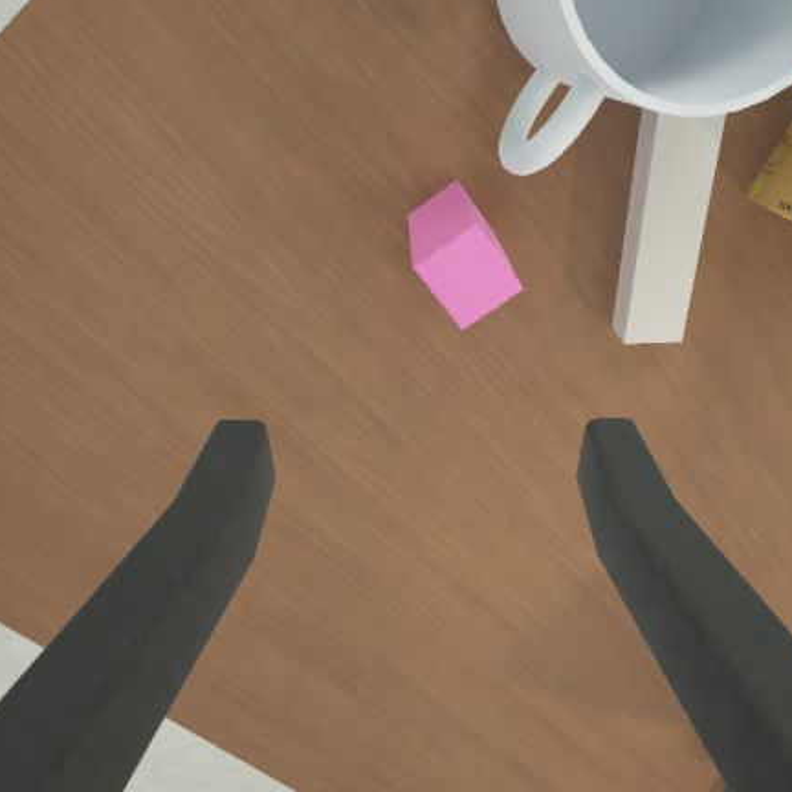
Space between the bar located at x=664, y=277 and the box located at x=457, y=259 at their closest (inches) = 2.5
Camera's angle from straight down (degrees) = 31
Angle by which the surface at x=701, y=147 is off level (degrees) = 0
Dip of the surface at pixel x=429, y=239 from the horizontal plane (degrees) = 90
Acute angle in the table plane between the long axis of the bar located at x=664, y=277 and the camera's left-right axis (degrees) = 88
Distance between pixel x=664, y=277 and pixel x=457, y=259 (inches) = 4.7
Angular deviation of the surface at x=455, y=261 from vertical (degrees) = 90
